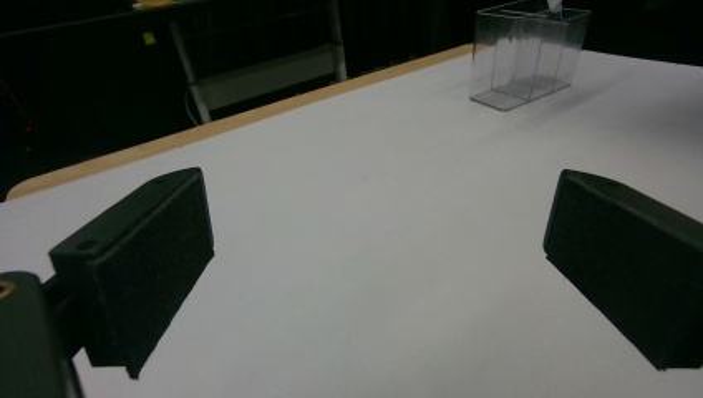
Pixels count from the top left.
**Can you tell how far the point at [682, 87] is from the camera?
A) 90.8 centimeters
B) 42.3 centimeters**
B

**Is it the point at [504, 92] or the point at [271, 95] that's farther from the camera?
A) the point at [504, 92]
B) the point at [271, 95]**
B

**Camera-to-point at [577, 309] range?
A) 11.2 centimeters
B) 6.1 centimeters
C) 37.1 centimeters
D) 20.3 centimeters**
D

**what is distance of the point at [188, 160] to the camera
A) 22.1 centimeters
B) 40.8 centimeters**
B

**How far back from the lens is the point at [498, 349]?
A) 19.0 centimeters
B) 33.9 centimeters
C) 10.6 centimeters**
A

